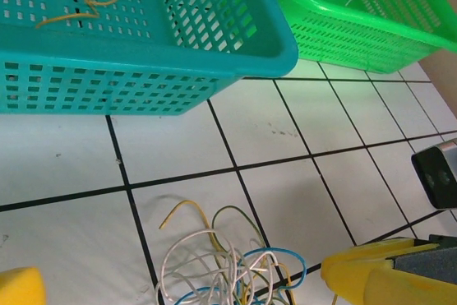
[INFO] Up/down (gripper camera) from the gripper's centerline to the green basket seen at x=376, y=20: Up.
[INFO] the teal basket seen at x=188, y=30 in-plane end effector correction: 12 millimeters to the left, 52 millimeters up.
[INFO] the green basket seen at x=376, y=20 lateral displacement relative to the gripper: 174 millimeters to the right.
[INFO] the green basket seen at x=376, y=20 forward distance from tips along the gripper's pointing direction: 284 millimeters.
